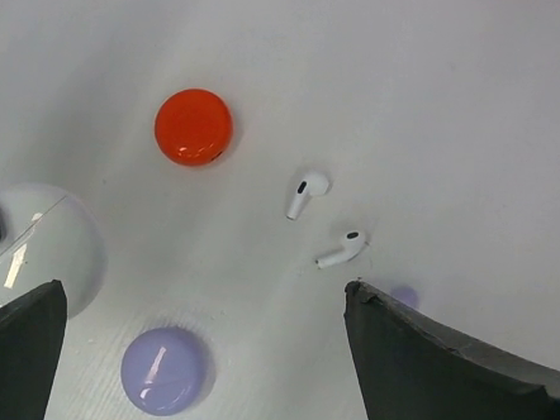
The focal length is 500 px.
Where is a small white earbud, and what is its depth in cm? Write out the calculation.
Location: (352, 243)
Endpoints: (325, 267), (364, 233)
Apparent size = sqrt((364 - 325)^2 + (267 - 233)^2) = 52 px
Real size ≈ 2.9 cm
Distance = focal length * real size / apparent size = 500 * 2.9 / 52 = 27.9 cm
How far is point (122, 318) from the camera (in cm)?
30.6
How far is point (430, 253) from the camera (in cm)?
27.9
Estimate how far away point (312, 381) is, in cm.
27.8
